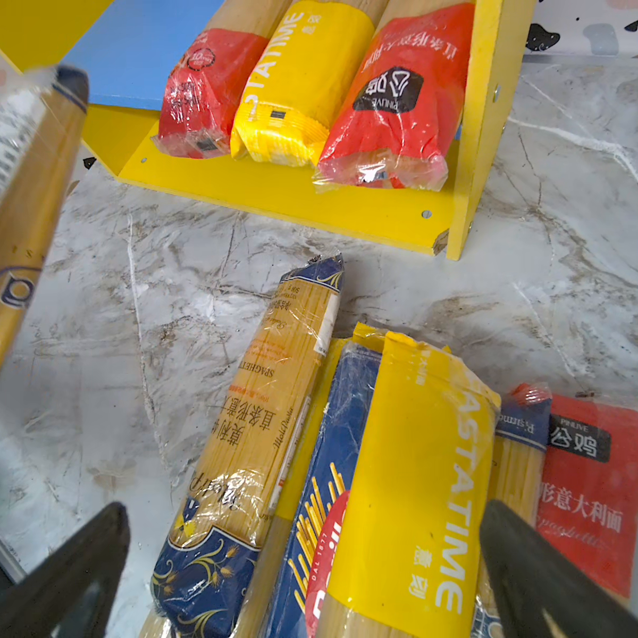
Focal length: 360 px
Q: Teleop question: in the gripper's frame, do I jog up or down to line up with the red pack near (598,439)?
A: down
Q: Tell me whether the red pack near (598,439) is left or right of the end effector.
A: right
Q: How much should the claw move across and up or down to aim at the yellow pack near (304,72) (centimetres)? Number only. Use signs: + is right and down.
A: (0.3, -11.6)
